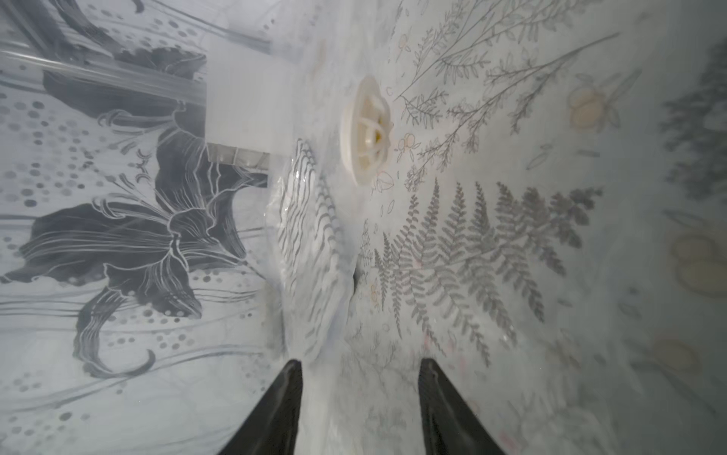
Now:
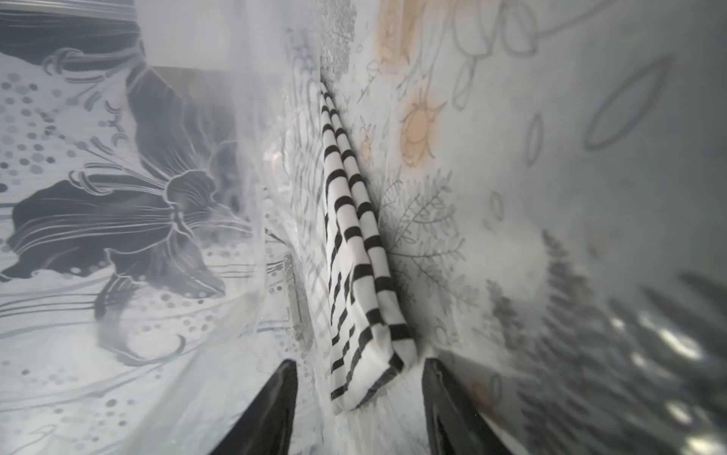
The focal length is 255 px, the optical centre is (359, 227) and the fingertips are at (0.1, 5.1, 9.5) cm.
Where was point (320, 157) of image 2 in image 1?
[316, 209]
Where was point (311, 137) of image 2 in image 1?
[309, 200]
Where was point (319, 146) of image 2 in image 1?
[315, 206]
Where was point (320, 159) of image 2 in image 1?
[316, 209]
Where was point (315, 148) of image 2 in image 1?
[312, 206]
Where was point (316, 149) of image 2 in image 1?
[313, 207]
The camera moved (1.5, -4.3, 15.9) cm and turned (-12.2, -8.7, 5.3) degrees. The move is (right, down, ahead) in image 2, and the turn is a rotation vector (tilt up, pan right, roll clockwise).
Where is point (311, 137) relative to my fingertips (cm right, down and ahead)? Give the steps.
Same point in image 1: (309, 200)
Lens distortion: small
Without the rotation = (309, 200) rotated by (12.2, 8.7, -5.3) degrees = (342, 147)
Disparity in x = 342 - 311 = 31 px
Pixels from centre = 342 - 359 = -17 px
Depth = (focal length * move right - pixels from centre * move ahead) / disparity = (255 * 1.5 - (-17) * 15.9) / 31 = (382.5 - (-270.3)) / 31 = 652.8 / 31 = 21.1 cm
Right of the camera: about -4.0 cm
Down from the camera: about -6.9 cm
From the fingertips = (right, down, depth) - fingertips = (-4.0, -6.9, 21.1) - (0.1, 5.1, 9.5) = (-4.1, -12.0, 11.6) cm
Between the fingers? no
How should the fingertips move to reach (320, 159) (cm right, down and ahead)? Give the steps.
Same point in image 1: (316, 209)
Lens distortion: small
Without the rotation = (316, 209) rotated by (12.2, 8.7, -5.3) degrees = (350, 156)
Disparity in x = 350 - 320 = 30 px
Pixels from centre = 350 - 359 = -9 px
Depth = (focal length * move right - pixels from centre * move ahead) / disparity = (255 * 1.5 - (-9) * 15.9) / 30 = (382.5 - (-143.1)) / 30 = 525.6 / 30 = 17.5 cm
Right of the camera: about -2.7 cm
Down from the camera: about -4.4 cm
From the fingertips = (right, down, depth) - fingertips = (-2.7, -4.4, 17.5) - (0.1, 5.1, 9.5) = (-2.8, -9.5, 8.0) cm
Between the fingers? no
